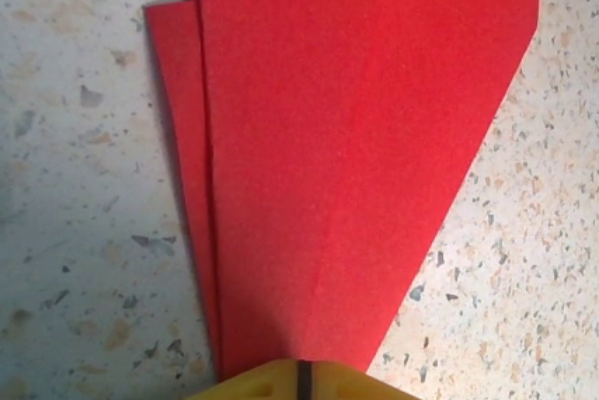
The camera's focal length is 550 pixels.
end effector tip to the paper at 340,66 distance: 0.057 meters
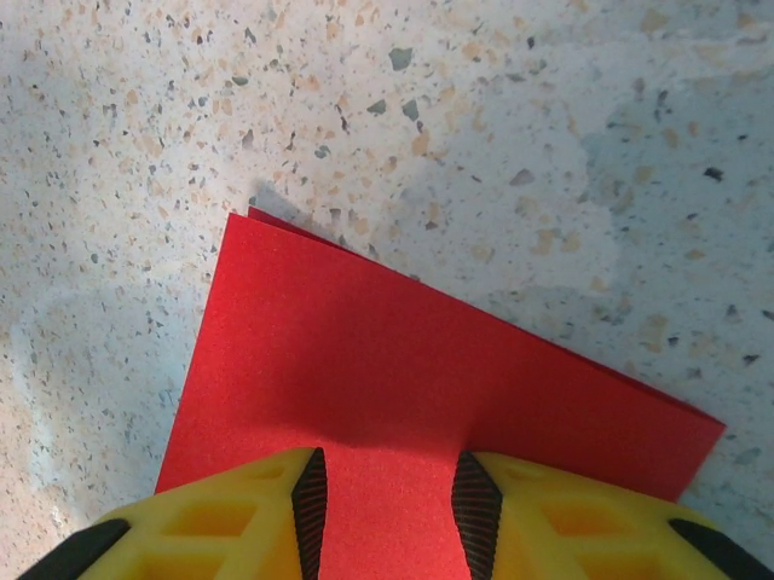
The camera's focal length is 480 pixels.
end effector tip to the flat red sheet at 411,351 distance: 0.024 meters
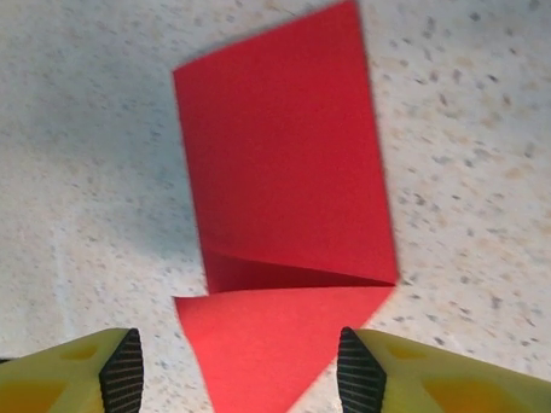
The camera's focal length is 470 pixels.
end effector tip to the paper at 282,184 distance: 0.099 meters
